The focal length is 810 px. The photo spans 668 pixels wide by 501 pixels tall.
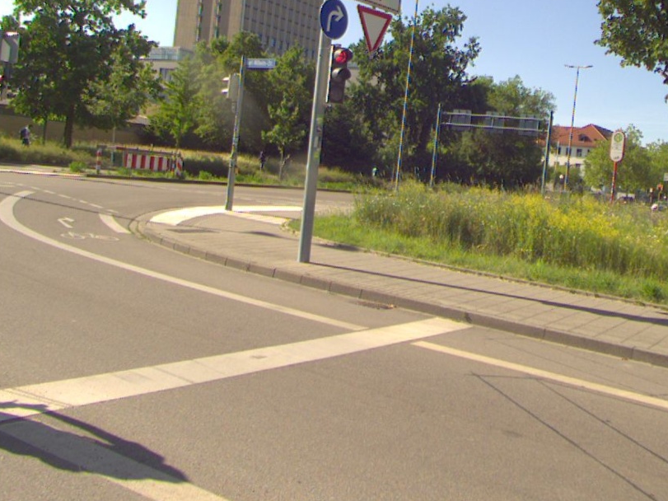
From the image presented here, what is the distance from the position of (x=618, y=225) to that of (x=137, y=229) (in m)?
9.11

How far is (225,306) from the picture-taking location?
8.92 meters

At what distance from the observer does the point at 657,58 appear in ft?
77.9

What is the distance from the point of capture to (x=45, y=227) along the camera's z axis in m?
14.2

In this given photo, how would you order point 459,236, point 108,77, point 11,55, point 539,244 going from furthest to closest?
1. point 108,77
2. point 11,55
3. point 459,236
4. point 539,244

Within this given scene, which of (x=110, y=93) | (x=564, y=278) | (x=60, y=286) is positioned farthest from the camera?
(x=110, y=93)

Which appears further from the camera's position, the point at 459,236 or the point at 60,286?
the point at 459,236

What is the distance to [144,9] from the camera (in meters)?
55.5

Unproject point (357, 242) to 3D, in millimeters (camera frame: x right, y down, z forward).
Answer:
(423, -151, 14727)

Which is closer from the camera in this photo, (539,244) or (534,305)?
(534,305)

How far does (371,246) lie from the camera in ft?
47.1

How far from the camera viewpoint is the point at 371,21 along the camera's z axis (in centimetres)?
1226

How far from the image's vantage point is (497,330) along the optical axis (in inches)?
372

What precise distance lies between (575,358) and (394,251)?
229 inches

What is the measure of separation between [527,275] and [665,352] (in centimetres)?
415

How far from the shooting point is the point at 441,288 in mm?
11205

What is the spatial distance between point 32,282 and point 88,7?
51.1m

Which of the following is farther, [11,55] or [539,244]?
[11,55]

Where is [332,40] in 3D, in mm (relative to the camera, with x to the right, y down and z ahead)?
(-24, -2996, 11920)

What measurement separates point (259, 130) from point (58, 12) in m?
19.5

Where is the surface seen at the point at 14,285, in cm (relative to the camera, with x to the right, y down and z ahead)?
(-327, 33, 868)

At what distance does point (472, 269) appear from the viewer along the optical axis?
42.5 ft

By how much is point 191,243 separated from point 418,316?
5113 millimetres
